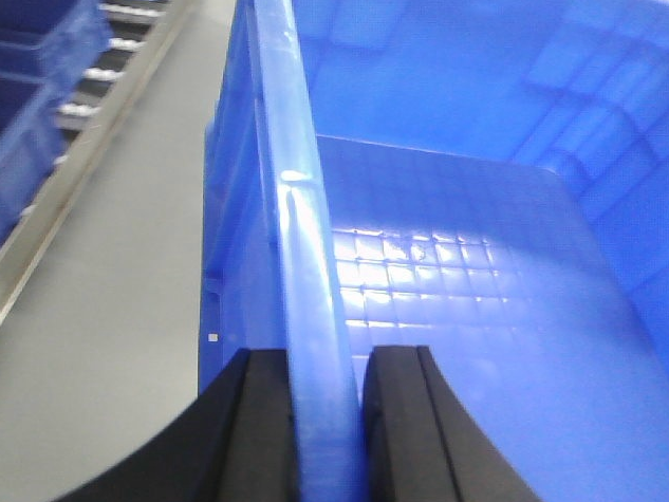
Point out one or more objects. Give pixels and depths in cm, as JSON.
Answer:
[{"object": "blue bin", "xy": [451, 273], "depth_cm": 35.9}]

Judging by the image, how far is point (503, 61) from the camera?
0.337 m

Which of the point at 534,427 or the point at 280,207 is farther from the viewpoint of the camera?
the point at 534,427

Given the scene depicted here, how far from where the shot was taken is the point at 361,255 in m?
0.331

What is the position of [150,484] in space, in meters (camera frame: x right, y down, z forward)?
(-0.023, 0.029, 0.067)

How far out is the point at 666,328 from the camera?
13.82 inches

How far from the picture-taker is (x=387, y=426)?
0.084 metres

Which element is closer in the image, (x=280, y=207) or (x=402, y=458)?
(x=402, y=458)

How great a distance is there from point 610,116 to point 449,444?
390 mm

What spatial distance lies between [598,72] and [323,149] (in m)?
0.190

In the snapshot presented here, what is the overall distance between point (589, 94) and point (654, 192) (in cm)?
8.2

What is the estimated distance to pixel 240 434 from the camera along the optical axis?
84 millimetres

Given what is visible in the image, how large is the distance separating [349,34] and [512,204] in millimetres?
189

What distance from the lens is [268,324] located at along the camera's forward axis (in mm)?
147

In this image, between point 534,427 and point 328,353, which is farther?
point 534,427

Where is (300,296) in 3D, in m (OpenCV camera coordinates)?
(-0.007, 0.010, 0.110)

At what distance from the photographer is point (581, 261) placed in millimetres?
403

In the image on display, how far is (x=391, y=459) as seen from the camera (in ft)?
0.254
